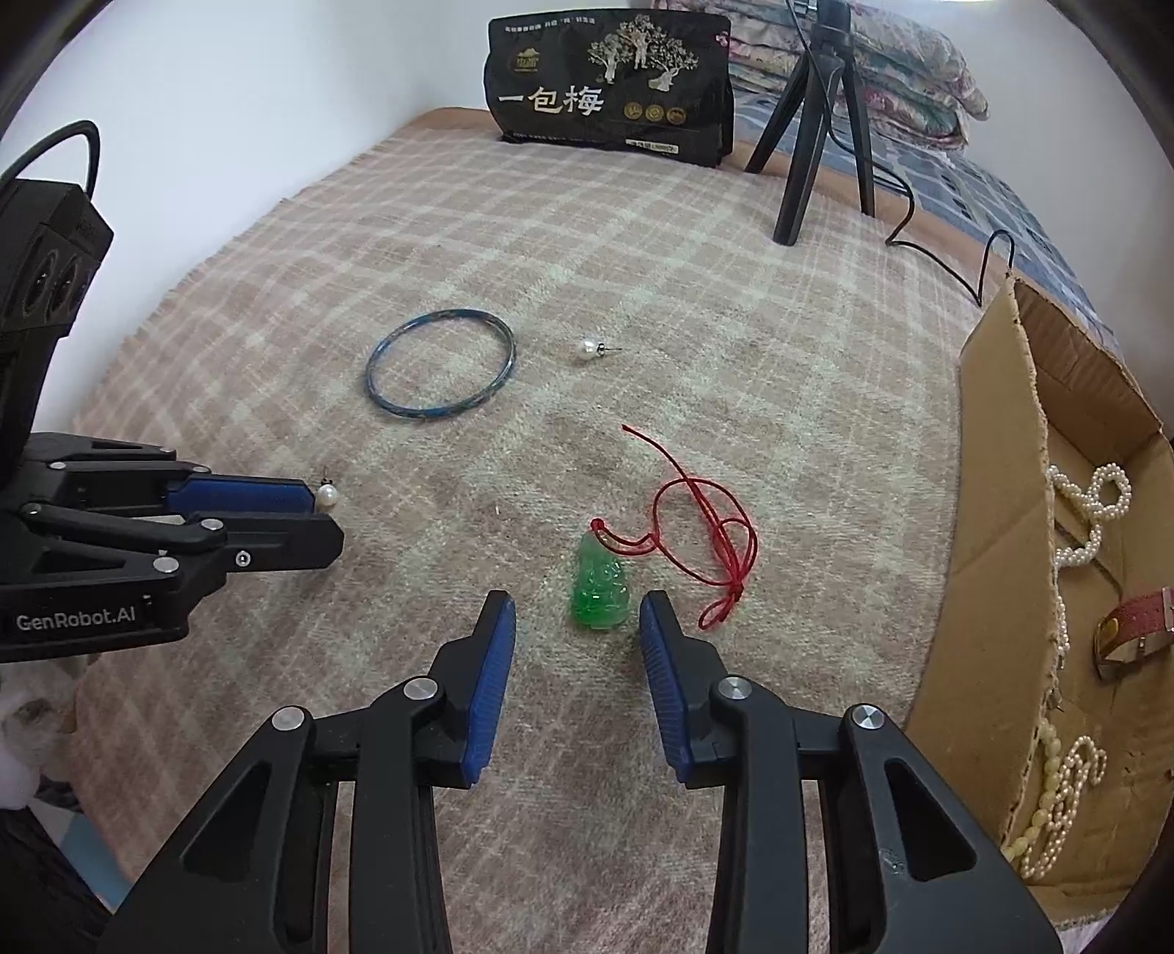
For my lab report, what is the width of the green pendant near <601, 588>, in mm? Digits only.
15
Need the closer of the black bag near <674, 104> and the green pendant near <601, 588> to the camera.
green pendant
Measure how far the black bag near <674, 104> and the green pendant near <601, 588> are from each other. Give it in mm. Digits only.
378
